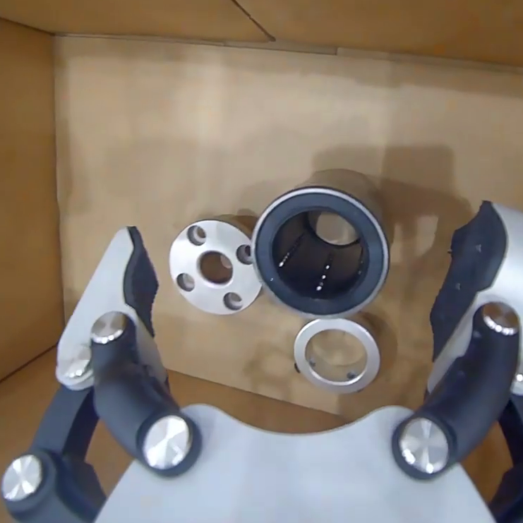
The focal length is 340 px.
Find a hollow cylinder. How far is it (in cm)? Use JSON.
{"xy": [319, 241], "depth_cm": 18.3}
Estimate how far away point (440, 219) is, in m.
0.176
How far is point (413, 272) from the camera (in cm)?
18.5
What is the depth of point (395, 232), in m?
0.182
